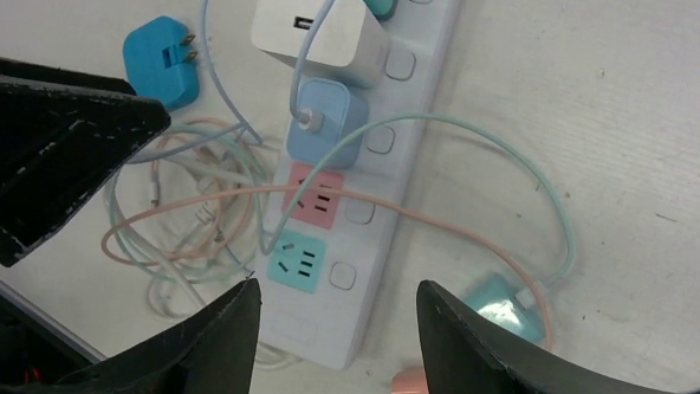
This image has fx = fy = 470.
To check whether a tray fits between them, you run a ruler from the socket at pixel (x=421, y=98) toward the white plug at pixel (x=284, y=19). Which way in the picture does it point, right or left?
Options: left | right
left
Does a tool sliding straight from the socket at pixel (x=421, y=98) to the white plug at pixel (x=284, y=19) move toward the image's right edge?
Options: no | yes
no
